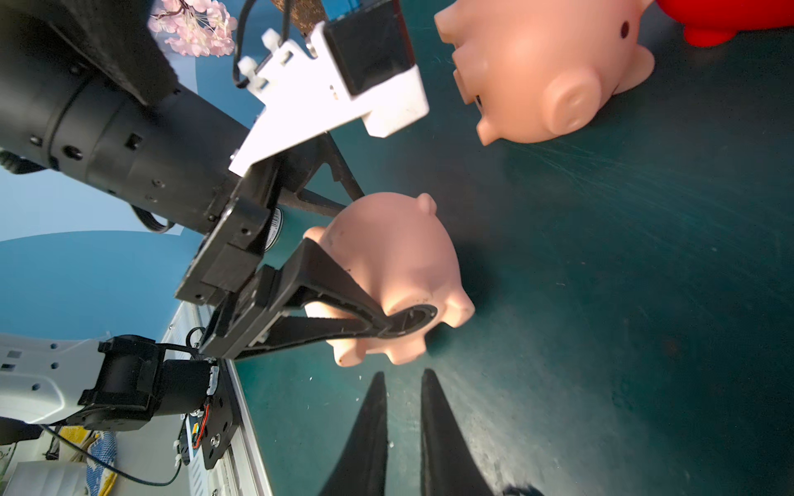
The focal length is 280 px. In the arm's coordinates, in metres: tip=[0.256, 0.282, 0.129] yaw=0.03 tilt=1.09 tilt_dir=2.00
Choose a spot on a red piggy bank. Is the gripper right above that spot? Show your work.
Red piggy bank: pixel (712, 19)
Where the gripper would land: (509, 393)
Gap right in the image ≈ 0.155 m
Gap up in the image ≈ 0.172 m
Image right, in the arm's axes = (cos(yaw), sin(yaw)) = (cos(0.03), sin(0.03)) = (1.000, 0.030)
Image up, in the arm's axes = (-sin(yaw), cos(yaw)) = (-0.030, 1.000)
Move = gap right × image right + gap up × image up = 0.155 × (1.000, 0.030) + 0.172 × (-0.030, 1.000) = (0.150, 0.177) m
New position = tip + move = (0.256, 0.282) + (0.150, 0.177) = (0.406, 0.459) m
Distance to move = √(0.150² + 0.177²) = 0.232 m
Lined up (within 0.02 m)? 0.232 ≥ 0.02, so no
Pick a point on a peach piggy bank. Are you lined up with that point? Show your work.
Peach piggy bank: pixel (387, 240)
Where the gripper would land: (509, 393)
Gap right in the image ≈ -0.031 m
Gap up in the image ≈ 0.075 m
Image right, in the arm's axes = (cos(yaw), sin(yaw)) = (cos(0.03), sin(0.03)) = (1.000, 0.030)
Image up, in the arm's axes = (-sin(yaw), cos(yaw)) = (-0.030, 1.000)
Move = gap right × image right + gap up × image up = -0.031 × (1.000, 0.030) + 0.075 × (-0.030, 1.000) = (-0.033, 0.074) m
New position = tip + move = (0.256, 0.282) + (-0.033, 0.074) = (0.223, 0.356) m
Distance to move = √((-0.033)² + 0.074²) = 0.081 m
Lined up (within 0.02 m)? 0.081 ≥ 0.02, so no
